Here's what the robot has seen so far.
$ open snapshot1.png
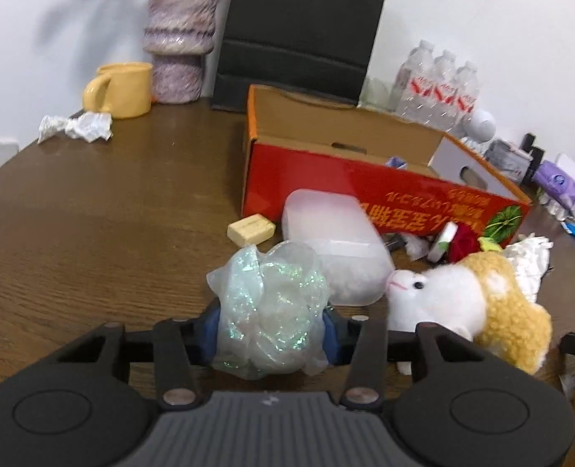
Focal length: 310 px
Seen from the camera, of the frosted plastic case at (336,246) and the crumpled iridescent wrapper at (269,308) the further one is the frosted plastic case.
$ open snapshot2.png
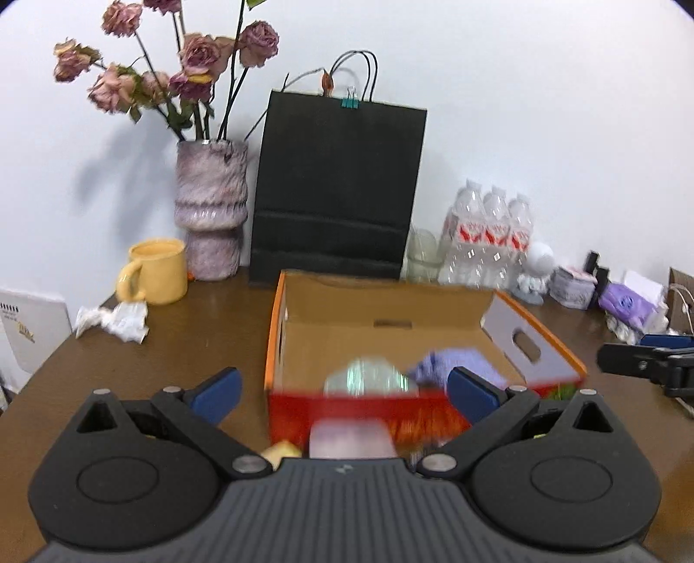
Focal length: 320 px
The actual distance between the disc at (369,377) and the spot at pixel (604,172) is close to 831 mm.
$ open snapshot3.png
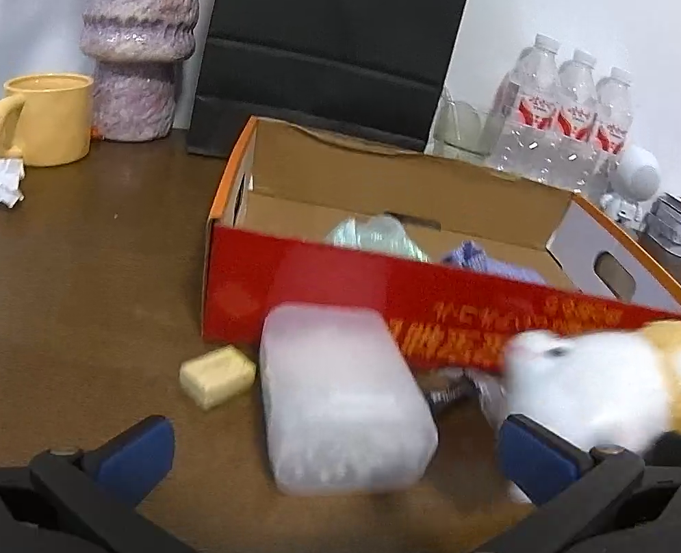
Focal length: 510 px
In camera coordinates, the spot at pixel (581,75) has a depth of 593 mm.
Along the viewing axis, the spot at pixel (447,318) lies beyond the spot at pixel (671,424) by 106 mm.
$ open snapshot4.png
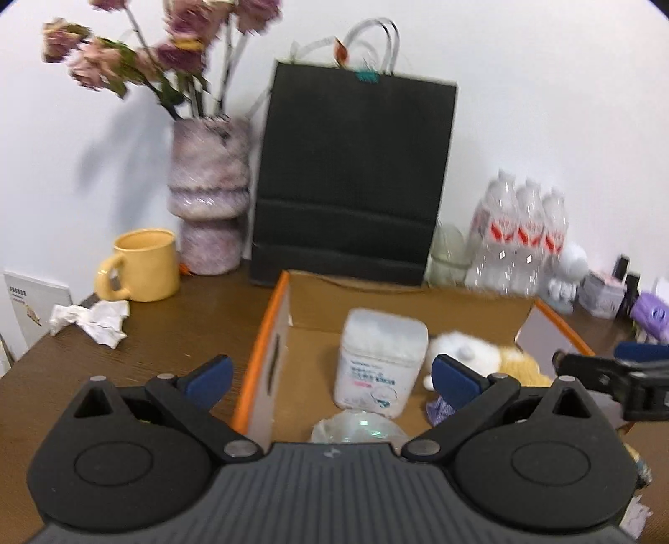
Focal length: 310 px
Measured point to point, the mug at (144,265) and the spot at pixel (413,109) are 406 mm apart.
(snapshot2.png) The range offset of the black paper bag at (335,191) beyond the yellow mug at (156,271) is 79 mm.
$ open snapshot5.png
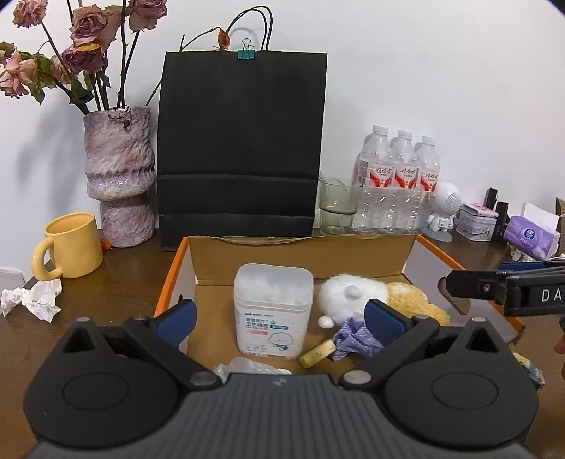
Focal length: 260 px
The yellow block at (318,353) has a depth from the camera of 218 mm.
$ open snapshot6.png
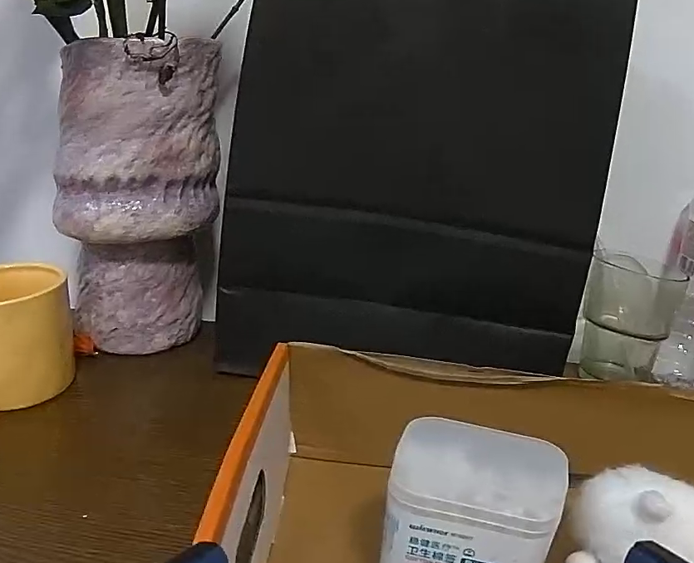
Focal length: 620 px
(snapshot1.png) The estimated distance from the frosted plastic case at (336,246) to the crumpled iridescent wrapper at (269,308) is 76 mm.
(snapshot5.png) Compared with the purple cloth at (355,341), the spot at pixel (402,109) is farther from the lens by 271 mm.
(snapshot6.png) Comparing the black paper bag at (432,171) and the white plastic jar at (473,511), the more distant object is the black paper bag.
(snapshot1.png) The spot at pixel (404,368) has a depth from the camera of 169 mm.
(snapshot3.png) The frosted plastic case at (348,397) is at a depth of 198 mm.
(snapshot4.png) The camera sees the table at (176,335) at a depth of 324 mm.
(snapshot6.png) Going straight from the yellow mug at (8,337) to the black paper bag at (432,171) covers 298 mm.
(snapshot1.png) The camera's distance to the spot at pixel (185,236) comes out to 235 mm.
